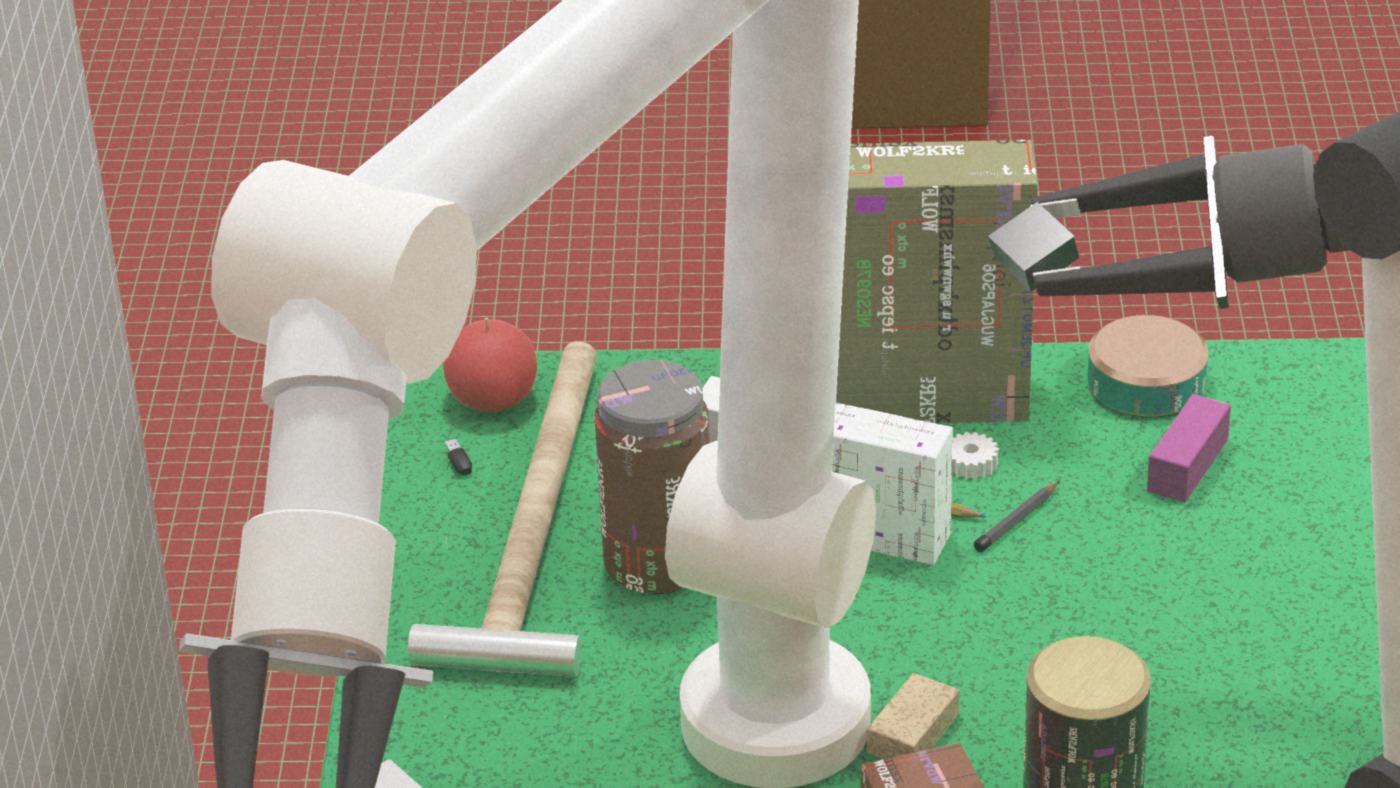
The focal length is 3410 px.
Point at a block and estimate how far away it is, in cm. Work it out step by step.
Pixel: (1188, 448)
Edges: (1166, 432), (1211, 463)
Size in pixels = √((1211 − 1166)² + (463 − 432)²) = 55 px
True size ≈ 3.9 cm
Distance = focal length × true size / size in pixels = 3410 × 3.9 / 55 = 241.8 cm
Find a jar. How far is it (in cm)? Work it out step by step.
Pixel: (644, 464)
Edges: (649, 360), (658, 593)
Size in pixels = √((658 − 649)² + (593 − 360)²) = 233 px
True size ≈ 15.9 cm
Distance = focal length × true size / size in pixels = 3410 × 15.9 / 233 = 232.7 cm
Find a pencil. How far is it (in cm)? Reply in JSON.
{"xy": [1014, 517], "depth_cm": 232.9}
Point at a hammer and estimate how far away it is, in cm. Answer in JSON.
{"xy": [522, 554], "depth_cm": 228.6}
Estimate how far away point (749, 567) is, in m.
2.044
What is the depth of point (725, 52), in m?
4.267
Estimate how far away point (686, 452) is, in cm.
221.9
